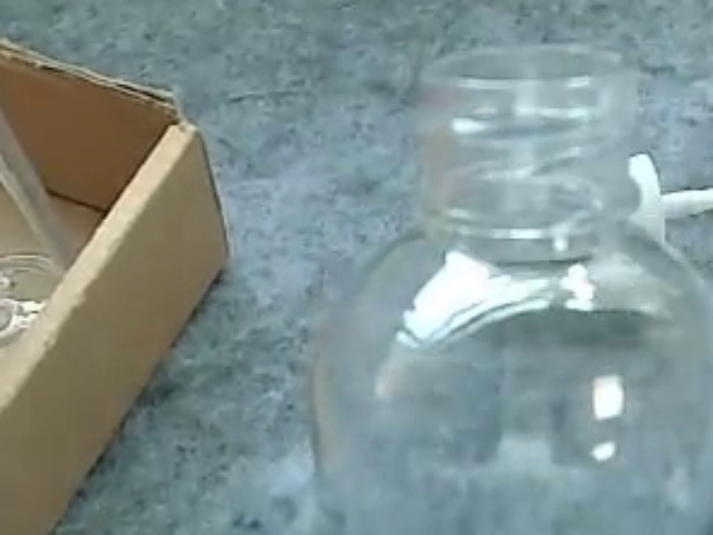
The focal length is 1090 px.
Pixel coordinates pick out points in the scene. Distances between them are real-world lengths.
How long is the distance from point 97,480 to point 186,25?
128 mm

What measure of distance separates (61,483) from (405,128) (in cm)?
11.5

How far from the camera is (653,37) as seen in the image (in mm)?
269

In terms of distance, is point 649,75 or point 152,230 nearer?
point 152,230

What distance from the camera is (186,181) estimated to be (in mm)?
207

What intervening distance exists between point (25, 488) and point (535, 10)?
0.561ft

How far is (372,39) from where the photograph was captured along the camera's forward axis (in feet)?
0.908

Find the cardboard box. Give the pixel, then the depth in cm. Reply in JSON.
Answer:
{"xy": [99, 391], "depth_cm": 20.1}

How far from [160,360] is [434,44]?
0.357 ft

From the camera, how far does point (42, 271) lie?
238mm

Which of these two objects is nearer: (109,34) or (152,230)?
(152,230)

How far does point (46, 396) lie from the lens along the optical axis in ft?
0.604

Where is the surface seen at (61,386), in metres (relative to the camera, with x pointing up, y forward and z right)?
(-0.021, 0.187, -0.051)

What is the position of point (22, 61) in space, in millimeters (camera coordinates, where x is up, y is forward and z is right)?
(41, 222, -66)

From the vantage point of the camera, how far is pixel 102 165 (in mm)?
232

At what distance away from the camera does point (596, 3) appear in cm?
27.7

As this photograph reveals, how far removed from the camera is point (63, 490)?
0.201 metres

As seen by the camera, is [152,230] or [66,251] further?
[66,251]
